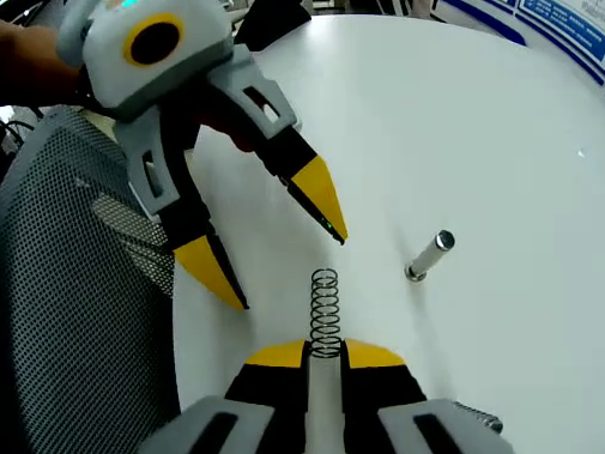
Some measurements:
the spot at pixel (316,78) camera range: 30.2 cm.
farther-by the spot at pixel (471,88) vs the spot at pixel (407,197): 7.7 cm.
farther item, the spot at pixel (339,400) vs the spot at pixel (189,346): The spot at pixel (189,346).
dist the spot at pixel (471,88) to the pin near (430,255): 32.6 cm.
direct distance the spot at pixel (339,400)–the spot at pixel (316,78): 35.7 cm.
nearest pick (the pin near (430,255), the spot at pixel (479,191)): The pin near (430,255).
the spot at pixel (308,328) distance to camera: 16.4 cm.
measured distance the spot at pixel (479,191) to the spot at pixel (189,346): 28.5 cm.
